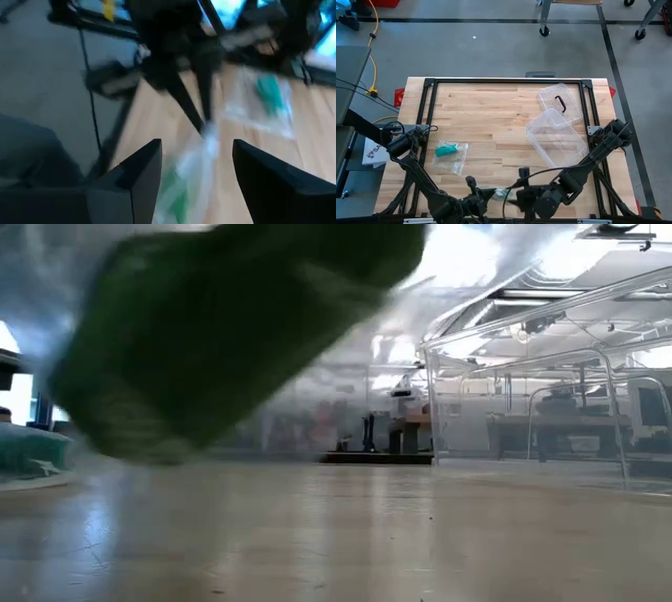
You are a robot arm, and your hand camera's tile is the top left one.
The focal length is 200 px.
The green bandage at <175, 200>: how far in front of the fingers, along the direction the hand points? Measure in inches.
5.9
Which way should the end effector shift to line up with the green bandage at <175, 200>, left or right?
left
